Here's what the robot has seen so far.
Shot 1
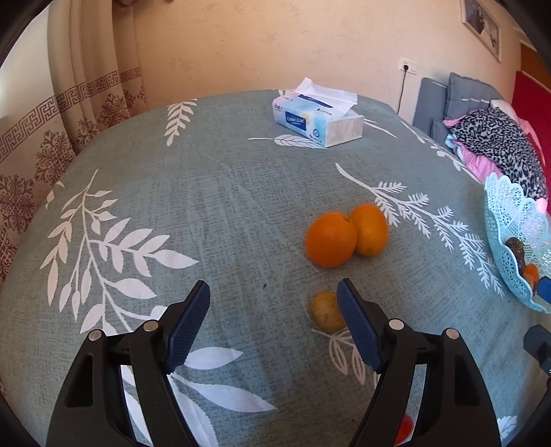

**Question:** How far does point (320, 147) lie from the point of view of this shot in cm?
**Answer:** 27.7 centimeters

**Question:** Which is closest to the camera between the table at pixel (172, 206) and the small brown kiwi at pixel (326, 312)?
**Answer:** the small brown kiwi

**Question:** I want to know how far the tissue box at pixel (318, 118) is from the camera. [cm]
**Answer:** 25.3 centimeters

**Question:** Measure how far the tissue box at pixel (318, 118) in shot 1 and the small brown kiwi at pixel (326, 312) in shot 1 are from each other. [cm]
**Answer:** 24.1 centimeters

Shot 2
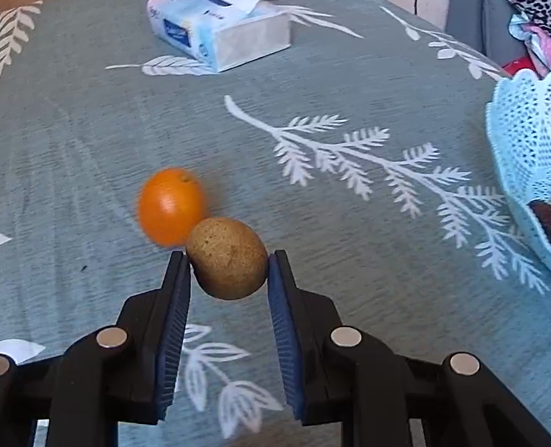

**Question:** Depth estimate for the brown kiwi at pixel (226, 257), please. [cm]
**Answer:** 11.6 centimeters

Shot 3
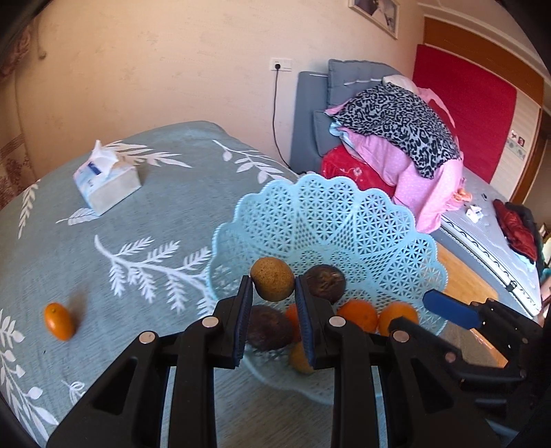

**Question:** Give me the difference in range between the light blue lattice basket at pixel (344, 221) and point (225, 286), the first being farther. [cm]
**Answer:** 8.2 centimeters

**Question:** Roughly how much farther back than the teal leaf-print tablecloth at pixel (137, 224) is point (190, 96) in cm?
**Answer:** 65.7 centimeters

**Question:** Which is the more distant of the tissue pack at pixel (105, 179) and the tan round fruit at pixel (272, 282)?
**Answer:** the tissue pack

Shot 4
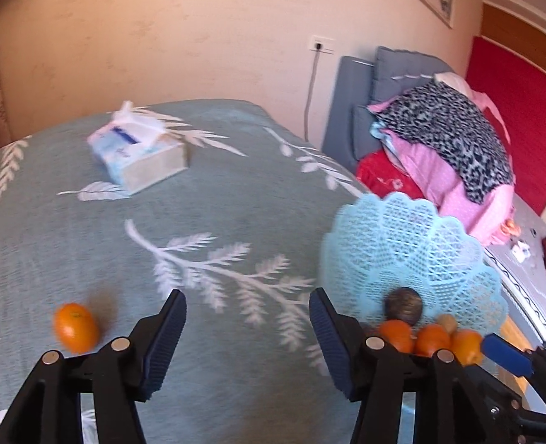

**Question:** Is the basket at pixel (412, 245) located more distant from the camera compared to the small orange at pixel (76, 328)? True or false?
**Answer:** true

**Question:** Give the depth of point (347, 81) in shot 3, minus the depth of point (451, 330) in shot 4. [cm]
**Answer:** 97.1 centimeters

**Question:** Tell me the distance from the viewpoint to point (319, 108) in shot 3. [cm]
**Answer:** 131.0 centimeters

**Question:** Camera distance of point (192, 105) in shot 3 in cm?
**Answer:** 93.4 centimeters

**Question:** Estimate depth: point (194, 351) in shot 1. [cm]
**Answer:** 11.4 centimeters

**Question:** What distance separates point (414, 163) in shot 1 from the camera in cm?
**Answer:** 26.8 centimeters

